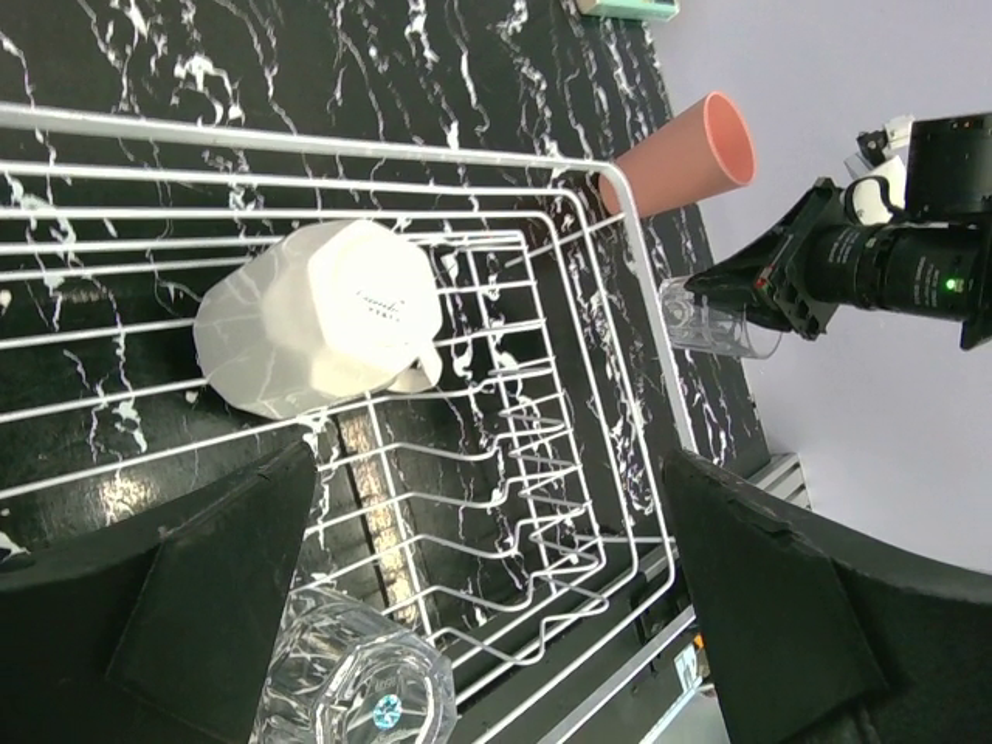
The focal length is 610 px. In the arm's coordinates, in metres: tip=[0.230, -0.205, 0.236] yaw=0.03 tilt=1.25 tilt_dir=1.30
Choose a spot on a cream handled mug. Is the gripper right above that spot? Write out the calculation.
Cream handled mug: at (329, 318)
Spot straight below the gripper: (205, 497)
Gap right in the picture ≈ -0.004 m
Gap up in the picture ≈ 0.060 m
Picture right, in the arm's axes = (cos(yaw), sin(yaw)) = (cos(0.03), sin(0.03)) = (1.000, 0.030)
Picture up, in the arm's axes = (-sin(yaw), cos(yaw)) = (-0.030, 1.000)
Move = gap right * picture right + gap up * picture up = -0.004 * (1.000, 0.030) + 0.060 * (-0.030, 1.000) = (-0.006, 0.060) m
New position = tip + move = (0.230, -0.205) + (-0.006, 0.060) = (0.224, -0.145) m
Distance to move = sqrt((-0.006)^2 + 0.060^2) = 0.060 m
Lined up (within 0.02 m)? 0.060 >= 0.02, so no
